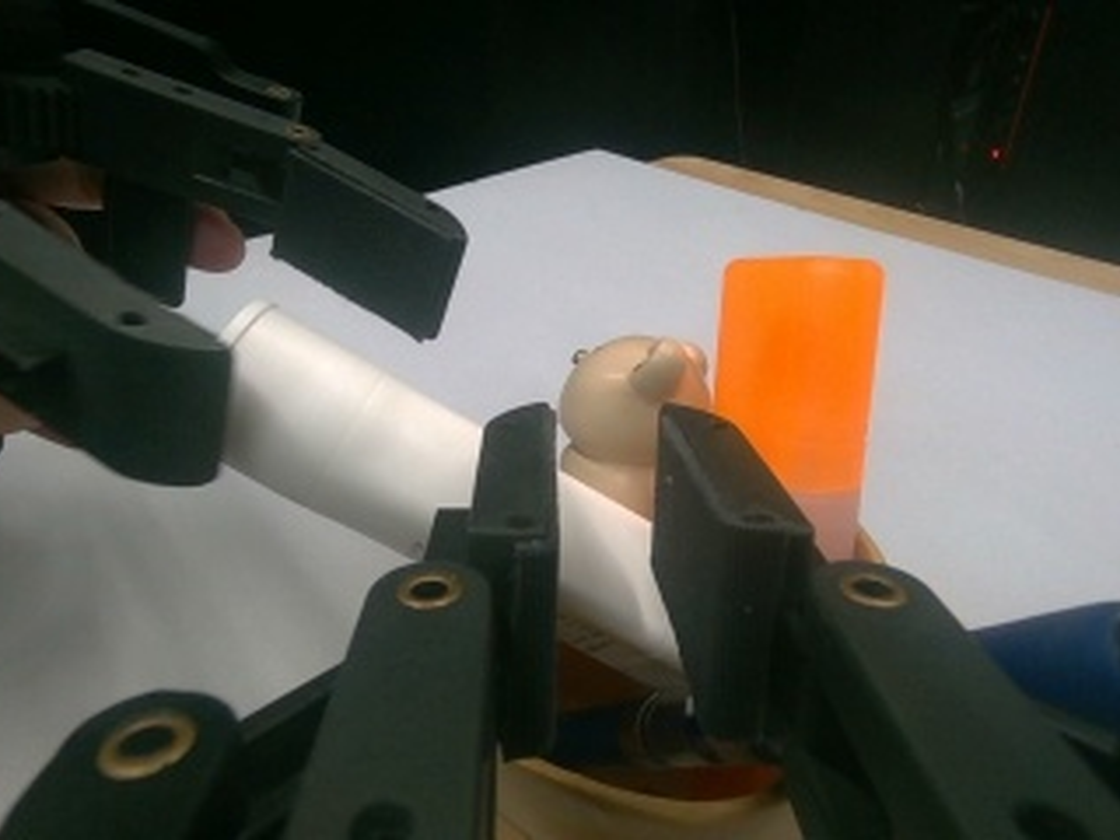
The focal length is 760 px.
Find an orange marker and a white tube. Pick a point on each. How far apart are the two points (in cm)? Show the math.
Orange marker: at (803, 302), depth ≈ 11.3 cm
White tube: at (344, 439), depth ≈ 10.1 cm
Offset across the image ≈ 6.8 cm
Depth offset = 11.3 - 10.1 = 1.2 cm
Total distance = √(offset across the image² + depth offset²) = √(6.8² + 1.2²) = 6.9 cm
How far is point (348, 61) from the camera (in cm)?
103.7
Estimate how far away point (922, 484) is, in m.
0.258
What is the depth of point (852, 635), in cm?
6.3
